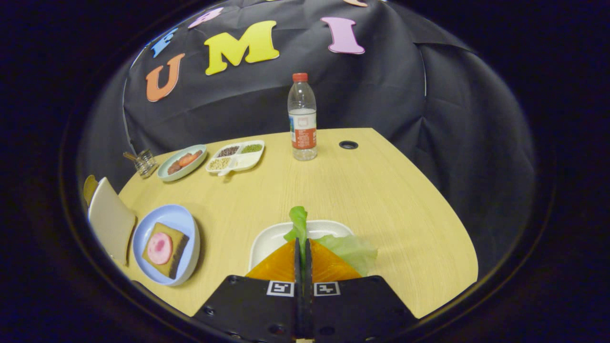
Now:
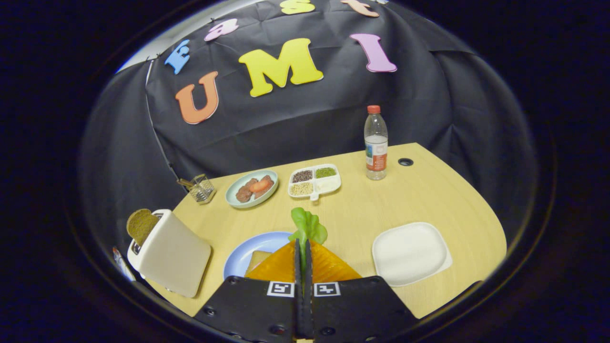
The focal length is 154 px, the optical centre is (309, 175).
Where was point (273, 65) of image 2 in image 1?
[233, 45]
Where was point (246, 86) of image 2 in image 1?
[203, 65]
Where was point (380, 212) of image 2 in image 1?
[284, 197]
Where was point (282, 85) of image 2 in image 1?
[236, 63]
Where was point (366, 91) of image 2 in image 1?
[322, 70]
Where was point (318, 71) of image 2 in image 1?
[274, 50]
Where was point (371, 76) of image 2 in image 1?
[332, 56]
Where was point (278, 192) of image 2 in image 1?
[201, 167]
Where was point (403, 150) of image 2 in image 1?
[351, 133]
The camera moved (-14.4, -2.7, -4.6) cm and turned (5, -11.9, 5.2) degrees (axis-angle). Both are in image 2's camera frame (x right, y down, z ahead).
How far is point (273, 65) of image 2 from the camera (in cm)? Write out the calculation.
In image 1: (233, 45)
Lens distortion: too large to triangulate
Depth by eye ≈ 52.6 cm
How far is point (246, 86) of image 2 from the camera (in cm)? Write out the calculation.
In image 1: (203, 65)
Lens distortion: too large to triangulate
Depth by eye ≈ 58.2 cm
